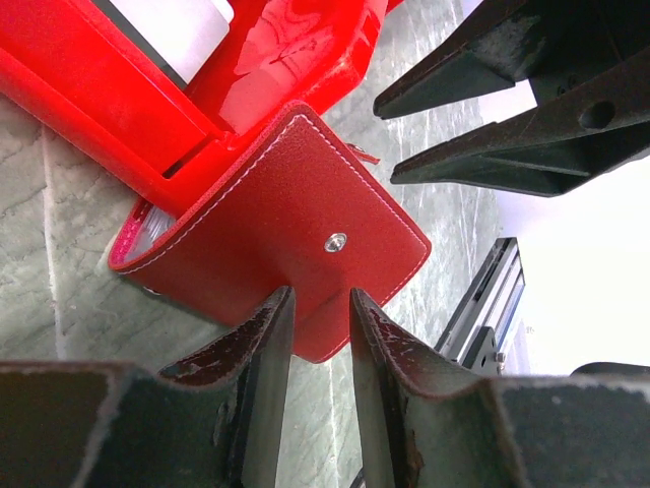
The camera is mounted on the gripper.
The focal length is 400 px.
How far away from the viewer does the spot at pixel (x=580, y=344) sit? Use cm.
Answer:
about 56.9 centimetres
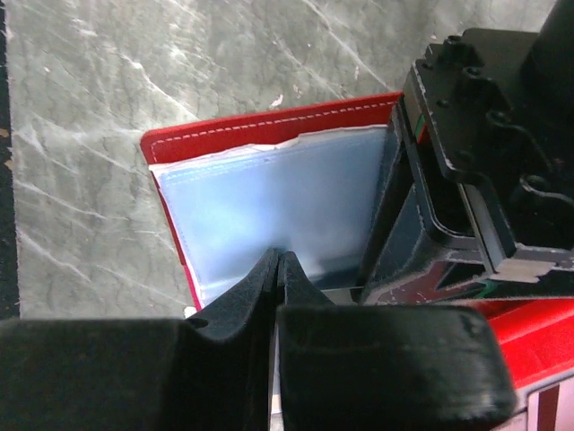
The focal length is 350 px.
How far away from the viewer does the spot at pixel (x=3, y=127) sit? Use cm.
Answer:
about 12.2 centimetres
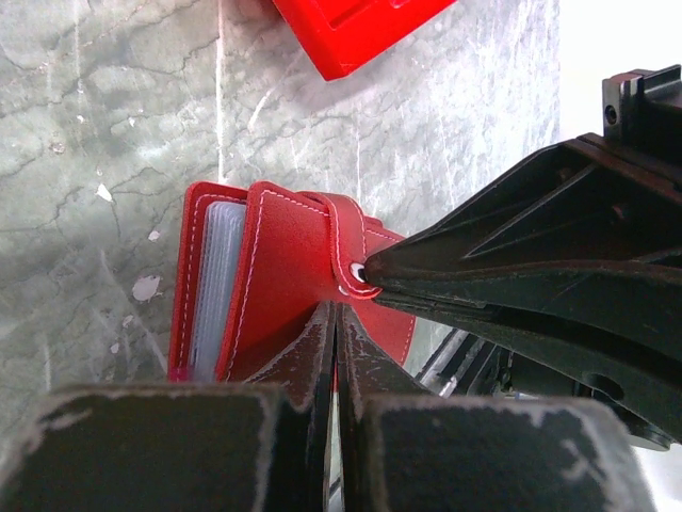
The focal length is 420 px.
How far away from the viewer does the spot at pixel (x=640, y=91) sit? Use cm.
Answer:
about 11.5 centimetres
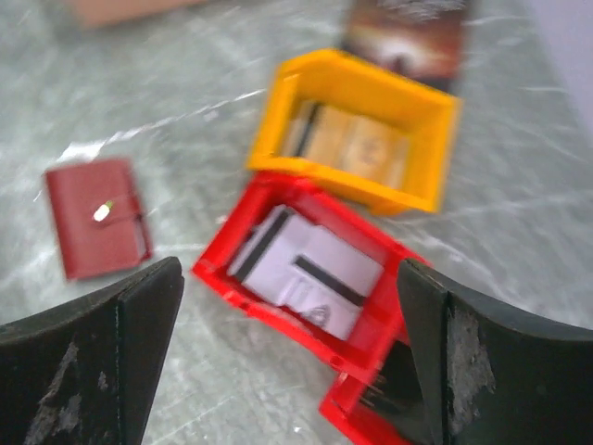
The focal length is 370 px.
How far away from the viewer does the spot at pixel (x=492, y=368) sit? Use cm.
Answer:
about 7.5 centimetres
